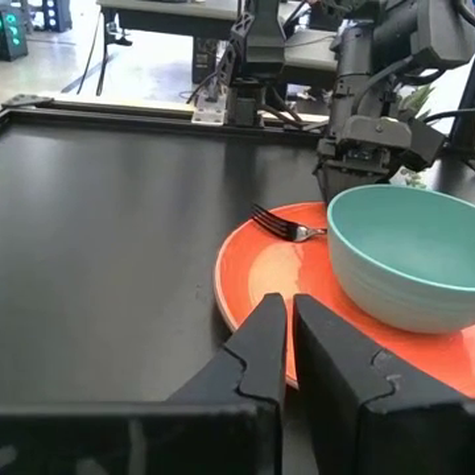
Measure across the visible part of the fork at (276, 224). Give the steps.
Physical size ≈ 6.1 cm
Opposite edges: (252, 215), (311, 237)
Apparent size = √((311 - 252)² + (237 - 215)²) = 63 px
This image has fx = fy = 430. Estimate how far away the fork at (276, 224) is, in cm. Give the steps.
Depth = focal length × physical size / apparent size = 430 × 6.1 / 63 = 41.6 cm
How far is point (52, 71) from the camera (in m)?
3.824
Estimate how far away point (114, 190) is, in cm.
49.3
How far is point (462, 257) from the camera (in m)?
0.358
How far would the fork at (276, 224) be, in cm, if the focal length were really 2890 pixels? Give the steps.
Depth = focal length × physical size / apparent size = 2890 × 6.1 / 63 = 279.8 cm
